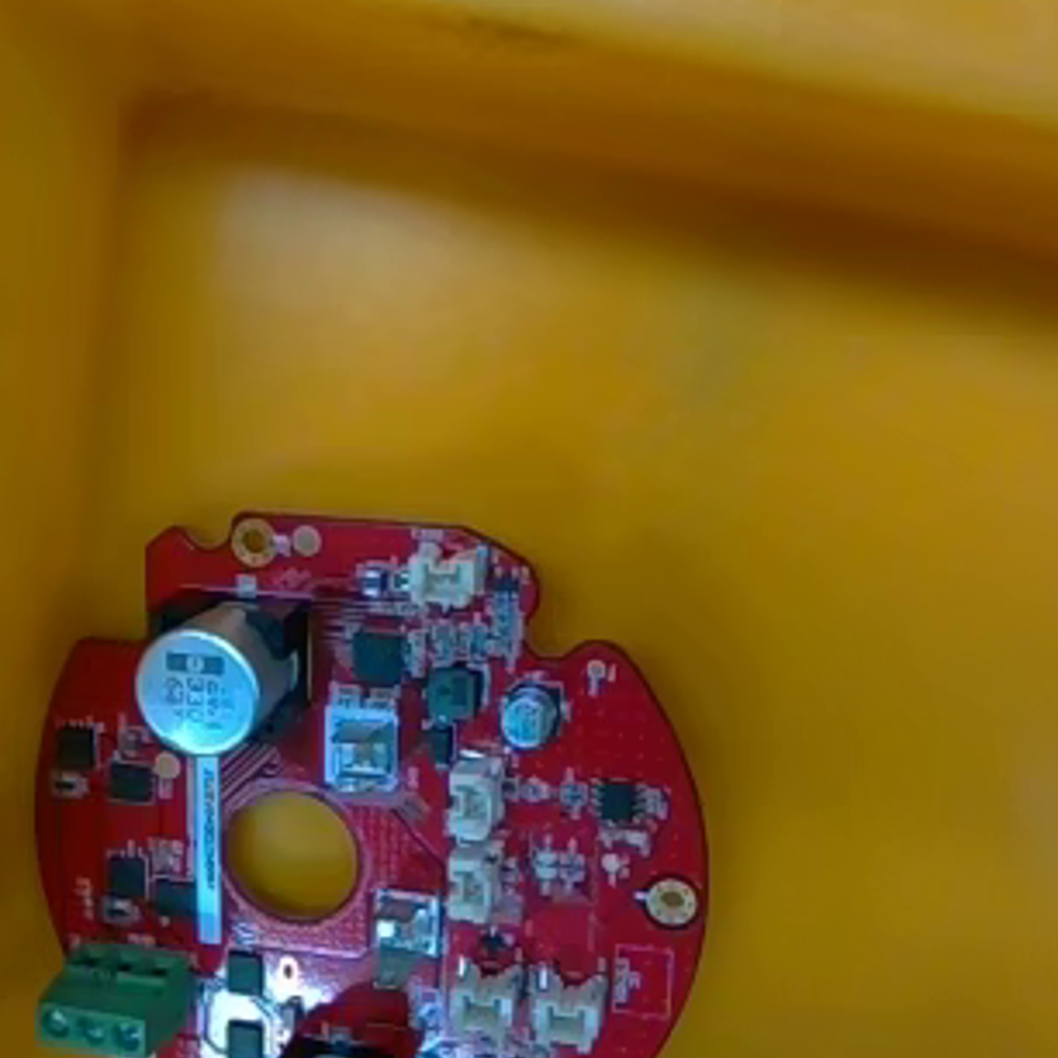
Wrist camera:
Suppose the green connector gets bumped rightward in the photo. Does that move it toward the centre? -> Yes
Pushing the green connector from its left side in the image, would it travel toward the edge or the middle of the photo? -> The middle
